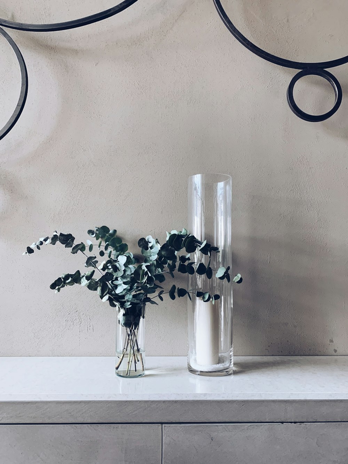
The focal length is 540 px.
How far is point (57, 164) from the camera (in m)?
1.74
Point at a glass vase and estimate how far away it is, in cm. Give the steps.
Pixel: (218, 312)
Opposite edges: (211, 174), (211, 376)
Span in the image = 376 - 174 = 202 px
Actual span ≈ 57.3 cm
Depth = focal length · actual span / span in the image = 540 · 57.3 / 202 = 153.2 cm
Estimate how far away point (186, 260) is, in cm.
154.3
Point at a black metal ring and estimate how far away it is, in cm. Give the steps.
Pixel: (327, 78)
Opposite edges: (290, 107), (338, 81)
Span in the image = √((338 - 290)² + (107 - 81)²) = 55 px
Actual span ≈ 16.7 cm
Depth = focal length · actual span / span in the image = 540 · 16.7 / 55 = 164.0 cm
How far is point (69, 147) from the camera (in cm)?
174.0
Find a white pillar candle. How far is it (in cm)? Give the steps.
Pixel: (207, 333)
Opposite edges: (206, 301), (207, 366)
Span in the image = √((207 - 206)² + (366 - 301)²) = 65 px
Actual span ≈ 18.0 cm
Depth = focal length · actual span / span in the image = 540 · 18.0 / 65 = 149.5 cm
